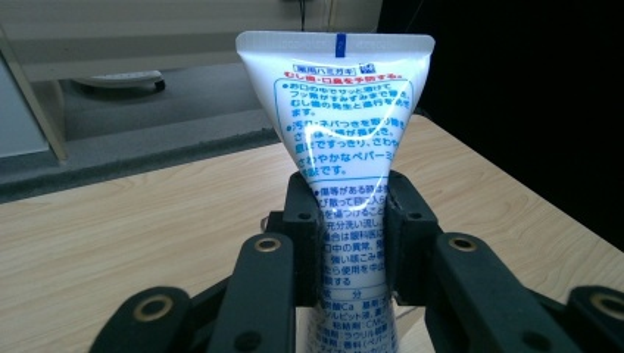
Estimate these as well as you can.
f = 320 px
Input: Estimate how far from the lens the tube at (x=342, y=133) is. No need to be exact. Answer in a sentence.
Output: The z-distance from the camera to the tube at (x=342, y=133) is 92 mm.
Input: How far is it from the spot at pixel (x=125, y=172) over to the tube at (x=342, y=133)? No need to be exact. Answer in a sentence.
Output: The 3D distance between the spot at pixel (x=125, y=172) and the tube at (x=342, y=133) comes to 1378 mm.
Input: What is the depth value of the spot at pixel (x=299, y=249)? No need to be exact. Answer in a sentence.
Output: From where the picture was taken, the spot at pixel (x=299, y=249) is about 79 mm away.
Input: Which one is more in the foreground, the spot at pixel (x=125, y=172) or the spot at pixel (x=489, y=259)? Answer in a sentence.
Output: Out of the spot at pixel (x=125, y=172) and the spot at pixel (x=489, y=259), closest to the camera is the spot at pixel (x=489, y=259).
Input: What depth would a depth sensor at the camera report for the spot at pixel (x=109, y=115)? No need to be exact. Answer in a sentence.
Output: The depth of the spot at pixel (x=109, y=115) is 1534 mm.
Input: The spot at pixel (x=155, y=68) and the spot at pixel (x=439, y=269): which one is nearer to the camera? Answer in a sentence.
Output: In the comparison between the spot at pixel (x=155, y=68) and the spot at pixel (x=439, y=269), the closer to the camera is the spot at pixel (x=439, y=269).
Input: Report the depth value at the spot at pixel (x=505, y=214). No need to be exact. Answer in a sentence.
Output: The distance between the lens and the spot at pixel (x=505, y=214) is 422 mm.
